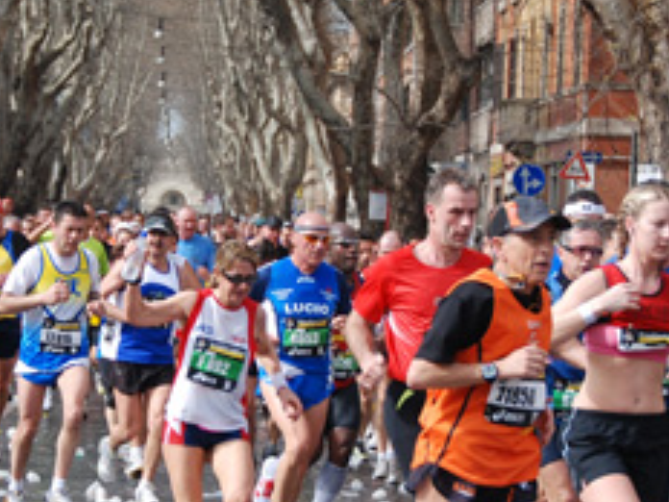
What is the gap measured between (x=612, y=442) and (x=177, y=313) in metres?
2.80

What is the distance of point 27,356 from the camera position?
1192 centimetres

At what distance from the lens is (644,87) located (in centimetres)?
1575

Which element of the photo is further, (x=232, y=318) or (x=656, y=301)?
(x=232, y=318)

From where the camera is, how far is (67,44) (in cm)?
4936

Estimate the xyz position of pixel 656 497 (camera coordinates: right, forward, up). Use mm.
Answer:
(1183, 7611, -909)

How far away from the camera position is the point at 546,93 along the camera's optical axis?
51225 millimetres

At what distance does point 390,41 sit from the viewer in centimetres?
3423

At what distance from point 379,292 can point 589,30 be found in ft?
123

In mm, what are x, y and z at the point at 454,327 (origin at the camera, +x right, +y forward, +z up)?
(380, 6563, -244)

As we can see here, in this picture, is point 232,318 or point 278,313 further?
point 278,313

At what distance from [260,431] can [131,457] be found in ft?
13.3

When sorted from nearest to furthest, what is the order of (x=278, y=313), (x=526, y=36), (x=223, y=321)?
(x=223, y=321)
(x=278, y=313)
(x=526, y=36)

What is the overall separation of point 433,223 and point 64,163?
58.5 metres

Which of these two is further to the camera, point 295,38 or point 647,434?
point 295,38

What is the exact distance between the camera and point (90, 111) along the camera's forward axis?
68.1 m

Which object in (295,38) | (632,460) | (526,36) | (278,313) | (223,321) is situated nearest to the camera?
(632,460)

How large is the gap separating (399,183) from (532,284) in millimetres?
24009

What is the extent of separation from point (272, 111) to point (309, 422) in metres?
40.5

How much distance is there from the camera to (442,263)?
27.6 feet

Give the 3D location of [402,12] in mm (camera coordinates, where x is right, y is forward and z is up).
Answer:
(1098, 33587, 3871)

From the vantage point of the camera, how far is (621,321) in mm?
7502

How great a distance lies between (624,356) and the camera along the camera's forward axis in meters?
7.49
